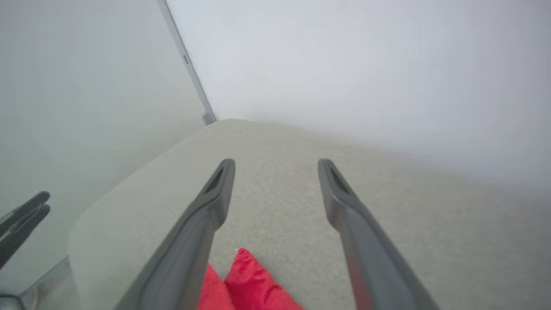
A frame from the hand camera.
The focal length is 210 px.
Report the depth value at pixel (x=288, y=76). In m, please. 0.629 m.
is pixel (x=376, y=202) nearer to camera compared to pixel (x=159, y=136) Yes.
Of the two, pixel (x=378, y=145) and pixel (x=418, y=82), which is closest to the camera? Pixel (x=418, y=82).
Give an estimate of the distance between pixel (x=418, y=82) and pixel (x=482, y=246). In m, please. 0.316 m.
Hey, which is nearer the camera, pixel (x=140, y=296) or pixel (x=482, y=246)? Pixel (x=140, y=296).
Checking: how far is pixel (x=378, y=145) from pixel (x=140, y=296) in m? 0.593 m.
